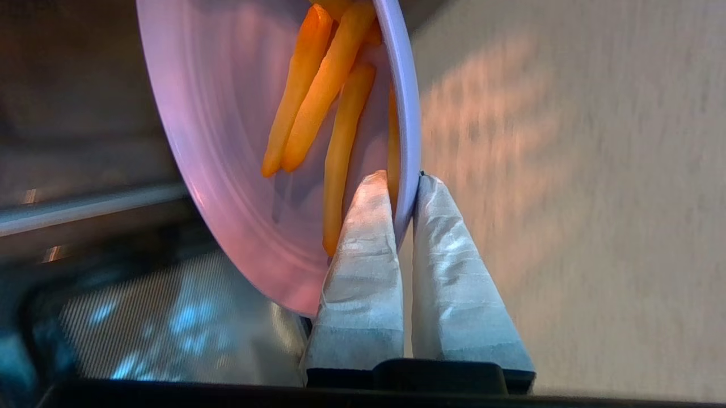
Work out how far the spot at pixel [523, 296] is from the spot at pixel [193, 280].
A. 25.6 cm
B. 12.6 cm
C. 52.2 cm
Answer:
A
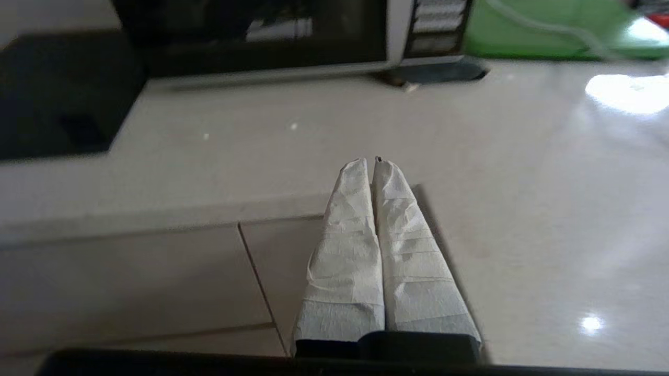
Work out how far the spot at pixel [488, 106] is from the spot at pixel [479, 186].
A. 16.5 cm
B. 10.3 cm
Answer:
A
